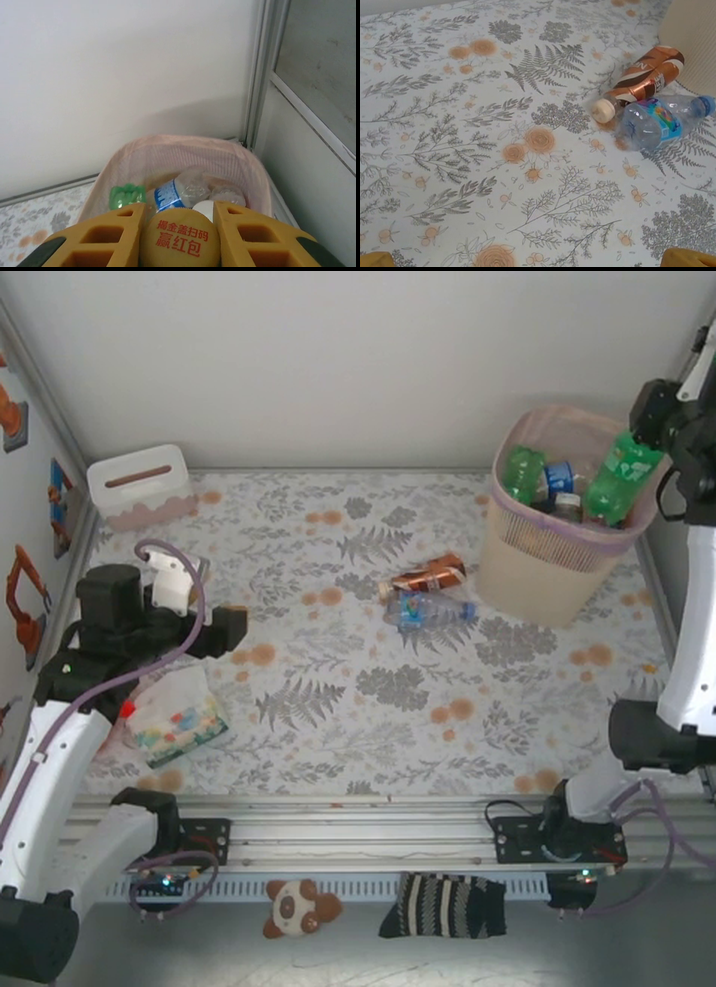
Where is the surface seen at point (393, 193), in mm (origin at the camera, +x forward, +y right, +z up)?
(335, -166, -68)

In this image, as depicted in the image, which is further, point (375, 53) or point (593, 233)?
point (375, 53)

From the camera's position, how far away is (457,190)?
0.352m

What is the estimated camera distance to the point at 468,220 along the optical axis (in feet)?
1.096

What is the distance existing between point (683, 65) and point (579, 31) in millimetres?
192

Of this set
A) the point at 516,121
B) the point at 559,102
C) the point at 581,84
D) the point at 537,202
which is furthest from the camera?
the point at 581,84

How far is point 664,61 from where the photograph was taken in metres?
0.464

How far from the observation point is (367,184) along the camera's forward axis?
0.336 m

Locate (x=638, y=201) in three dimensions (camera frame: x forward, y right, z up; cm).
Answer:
(38.9, 12.6, -8.6)

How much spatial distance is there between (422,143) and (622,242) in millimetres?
271

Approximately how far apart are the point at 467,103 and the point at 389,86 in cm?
11.2

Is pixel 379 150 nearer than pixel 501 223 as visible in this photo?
No

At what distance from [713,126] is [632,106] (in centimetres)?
16.3

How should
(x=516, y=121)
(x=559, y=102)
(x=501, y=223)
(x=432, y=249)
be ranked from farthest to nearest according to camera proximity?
1. (x=559, y=102)
2. (x=516, y=121)
3. (x=501, y=223)
4. (x=432, y=249)

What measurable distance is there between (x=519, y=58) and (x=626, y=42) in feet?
0.689

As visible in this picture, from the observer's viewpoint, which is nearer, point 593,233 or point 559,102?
point 593,233

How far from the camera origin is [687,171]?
432 millimetres

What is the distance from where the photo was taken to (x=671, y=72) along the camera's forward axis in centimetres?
46.0

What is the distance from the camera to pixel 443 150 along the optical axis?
1.245 ft

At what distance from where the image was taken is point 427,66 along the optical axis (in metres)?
0.455

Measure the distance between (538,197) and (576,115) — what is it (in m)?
0.145

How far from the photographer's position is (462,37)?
1.662ft

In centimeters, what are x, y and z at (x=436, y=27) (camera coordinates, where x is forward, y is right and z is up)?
(50.9, -17.0, 17.6)
